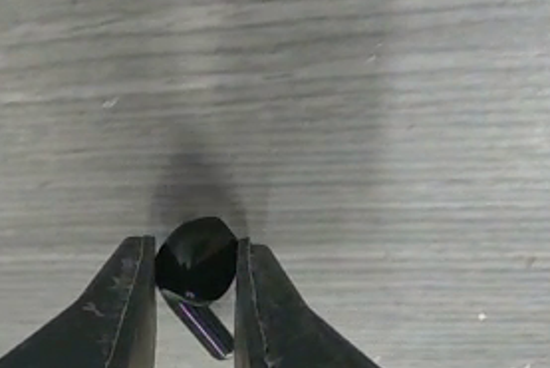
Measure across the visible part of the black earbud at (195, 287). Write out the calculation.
Physical span: about 2.4 cm
Edge pixels: (193, 335), (198, 220)
Span in pixels = sqrt((198 - 193)^2 + (335 - 220)^2) = 115 px
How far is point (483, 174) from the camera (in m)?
0.146
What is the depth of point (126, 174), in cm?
15.1
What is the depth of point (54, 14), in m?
0.138
